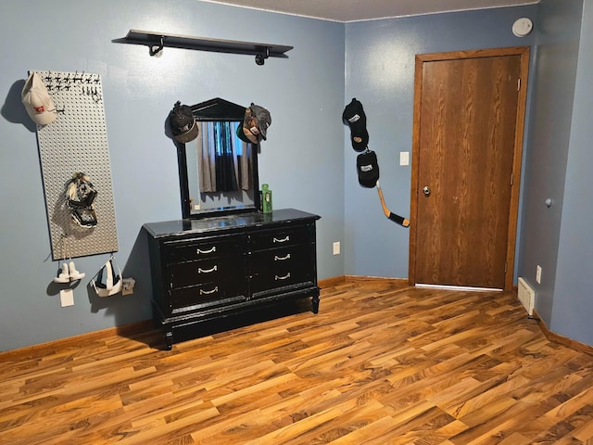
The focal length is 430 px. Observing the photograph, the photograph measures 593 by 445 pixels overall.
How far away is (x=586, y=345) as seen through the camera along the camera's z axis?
2652 millimetres

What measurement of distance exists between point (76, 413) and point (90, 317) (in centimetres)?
89

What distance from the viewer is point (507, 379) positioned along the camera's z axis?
7.89ft

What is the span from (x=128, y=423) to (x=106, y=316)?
1104 mm

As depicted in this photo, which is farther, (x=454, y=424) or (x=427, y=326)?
(x=427, y=326)

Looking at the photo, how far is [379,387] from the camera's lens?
2.37 metres

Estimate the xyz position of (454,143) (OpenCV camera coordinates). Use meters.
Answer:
(1.36, -0.68, 3.68)

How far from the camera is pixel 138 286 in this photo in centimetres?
312

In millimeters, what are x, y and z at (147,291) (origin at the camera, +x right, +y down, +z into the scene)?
(-1098, 509, 3160)

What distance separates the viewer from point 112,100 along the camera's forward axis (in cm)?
288

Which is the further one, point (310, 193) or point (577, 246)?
point (310, 193)

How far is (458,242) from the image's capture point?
3.81m

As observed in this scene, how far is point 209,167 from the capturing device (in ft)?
10.6

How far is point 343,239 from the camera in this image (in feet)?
13.4

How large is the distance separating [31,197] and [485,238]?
11.5 feet

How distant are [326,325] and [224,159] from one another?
1.47m

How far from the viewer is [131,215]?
304 centimetres

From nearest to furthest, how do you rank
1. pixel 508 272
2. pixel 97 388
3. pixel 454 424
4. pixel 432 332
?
pixel 454 424 → pixel 97 388 → pixel 432 332 → pixel 508 272

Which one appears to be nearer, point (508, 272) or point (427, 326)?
point (427, 326)

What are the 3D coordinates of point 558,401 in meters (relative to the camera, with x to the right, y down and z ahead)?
(1.34, 0.92, 2.19)

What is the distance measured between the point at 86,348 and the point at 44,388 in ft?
1.60

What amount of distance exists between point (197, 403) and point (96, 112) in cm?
194

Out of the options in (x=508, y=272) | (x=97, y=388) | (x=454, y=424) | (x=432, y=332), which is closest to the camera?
(x=454, y=424)
